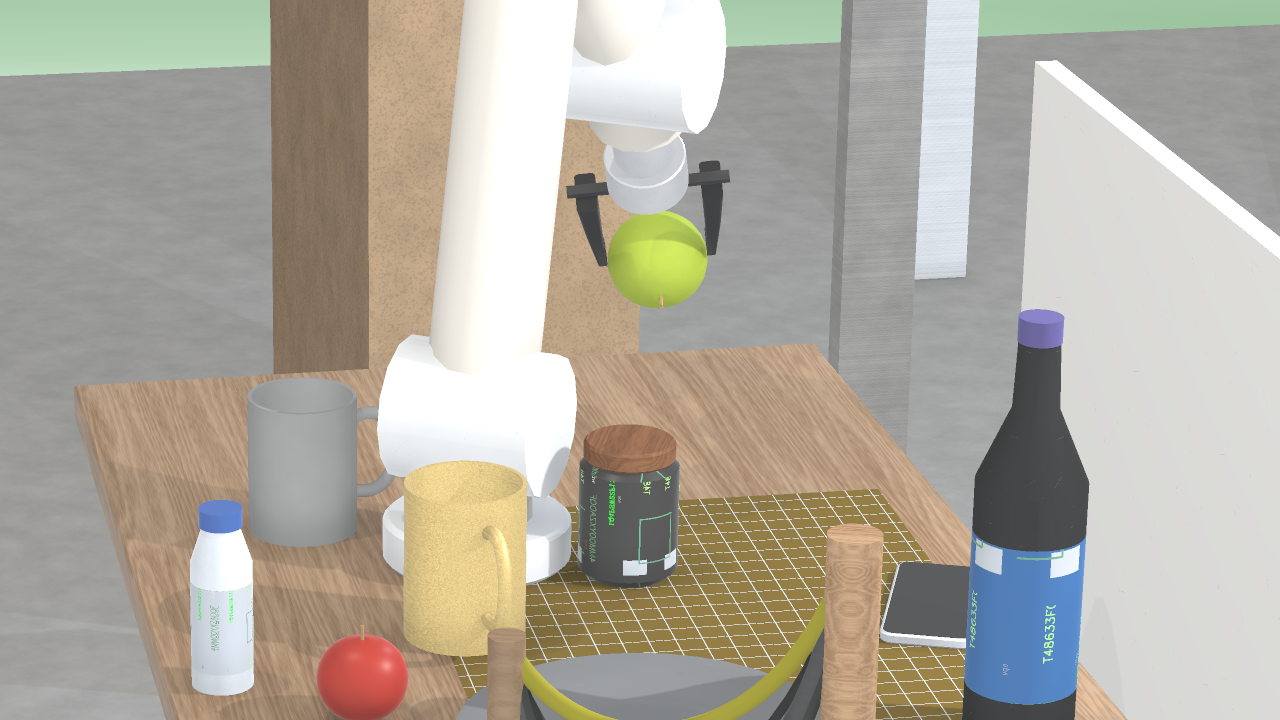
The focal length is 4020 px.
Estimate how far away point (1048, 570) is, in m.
2.660
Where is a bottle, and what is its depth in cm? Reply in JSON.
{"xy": [1028, 547], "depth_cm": 265.3}
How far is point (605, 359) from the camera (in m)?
3.452
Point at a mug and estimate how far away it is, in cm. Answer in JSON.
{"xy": [305, 461], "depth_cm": 301.1}
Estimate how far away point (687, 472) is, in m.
3.200
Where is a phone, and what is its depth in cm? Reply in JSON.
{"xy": [927, 606], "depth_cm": 292.9}
